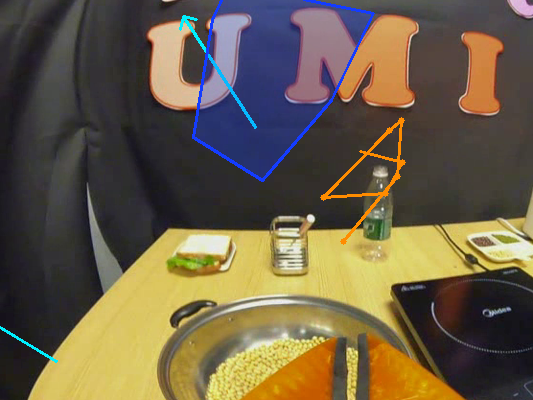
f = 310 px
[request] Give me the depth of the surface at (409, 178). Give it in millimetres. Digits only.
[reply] 794
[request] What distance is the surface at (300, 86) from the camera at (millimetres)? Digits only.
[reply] 746
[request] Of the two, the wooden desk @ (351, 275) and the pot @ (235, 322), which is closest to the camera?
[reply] pot
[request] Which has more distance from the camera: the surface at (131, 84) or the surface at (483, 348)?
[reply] surface at (131, 84)
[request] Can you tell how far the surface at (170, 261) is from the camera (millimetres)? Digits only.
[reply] 611
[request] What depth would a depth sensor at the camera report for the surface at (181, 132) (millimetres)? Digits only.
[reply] 825
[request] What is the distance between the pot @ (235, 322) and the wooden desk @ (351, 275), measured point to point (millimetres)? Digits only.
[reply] 294
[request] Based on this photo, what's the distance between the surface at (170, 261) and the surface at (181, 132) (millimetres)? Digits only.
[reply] 411
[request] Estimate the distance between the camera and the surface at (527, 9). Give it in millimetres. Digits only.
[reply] 464
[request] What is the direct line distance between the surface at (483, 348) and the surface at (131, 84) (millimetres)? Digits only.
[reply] 1041
